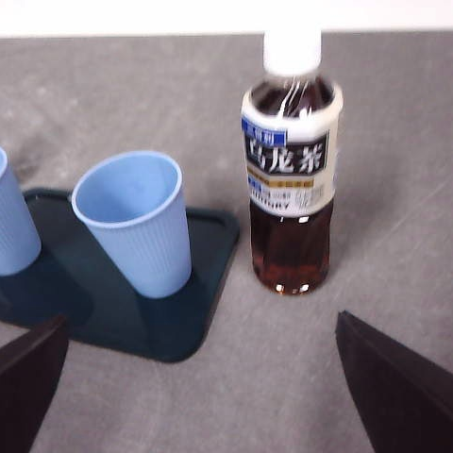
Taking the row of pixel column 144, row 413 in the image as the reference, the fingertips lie above it.
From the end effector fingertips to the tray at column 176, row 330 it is 23.1 cm.
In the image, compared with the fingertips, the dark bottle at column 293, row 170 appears higher.
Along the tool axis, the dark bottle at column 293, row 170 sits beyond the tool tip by 14.7 cm.
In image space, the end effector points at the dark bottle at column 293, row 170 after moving up.
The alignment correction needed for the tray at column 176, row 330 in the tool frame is 2.1 cm left and 13.3 cm down.
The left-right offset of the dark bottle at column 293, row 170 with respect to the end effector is 5.5 cm right.
